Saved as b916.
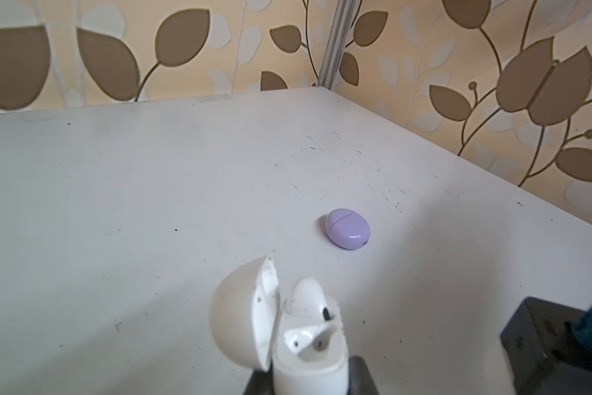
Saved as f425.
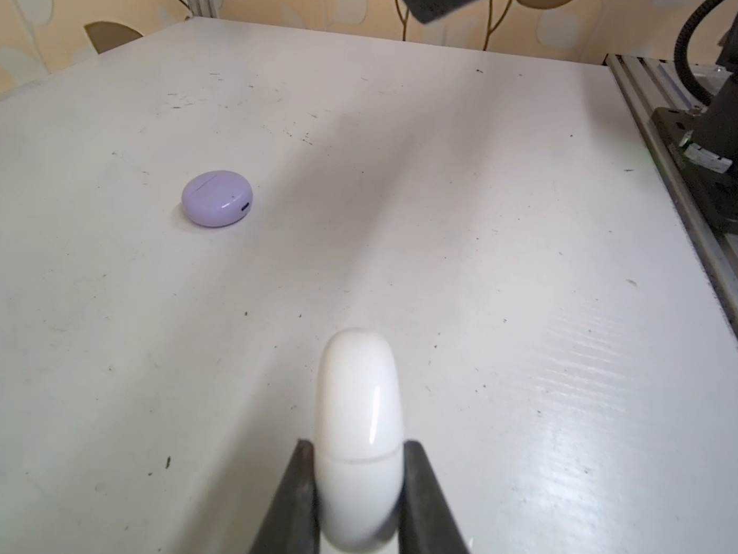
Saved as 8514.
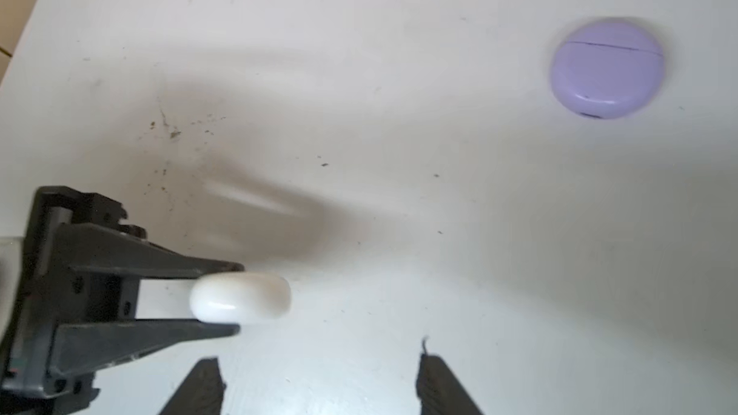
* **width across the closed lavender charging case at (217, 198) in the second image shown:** 4.9cm
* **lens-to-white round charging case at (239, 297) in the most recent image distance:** 18.7cm
